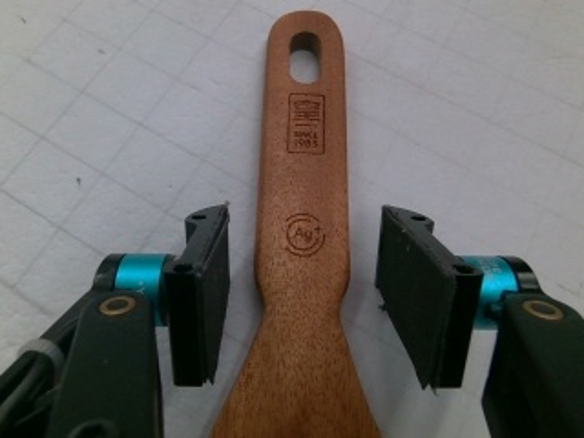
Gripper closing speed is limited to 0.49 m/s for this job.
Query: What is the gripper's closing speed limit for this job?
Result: 0.49 m/s
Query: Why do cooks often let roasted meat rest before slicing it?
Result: Resting helps the meat hold on to more of its juices when it is cut.
Query: The wooden spatula seen at (303, 239) and point (426, 134): which is further from the camera? Format: JSON
Result: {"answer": "point (426, 134)"}
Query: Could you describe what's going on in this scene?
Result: A brown wooden utensil with a slot at the end of its handle and engraved markings lies on a pale surface crossed by thin lines. Two black gripper fingers with shiny teal parts are positioned on either side of it, with open space between them and the wood.
Query: Measure how much further back point (225, 68) is relative to point (307, 285). In centimetres, please. Format: JSON
Result: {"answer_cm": 3.0}
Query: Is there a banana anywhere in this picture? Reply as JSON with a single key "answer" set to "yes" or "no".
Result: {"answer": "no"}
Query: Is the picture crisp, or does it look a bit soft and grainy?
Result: It looks a little soft and grainy, though the main shapes are still clear.
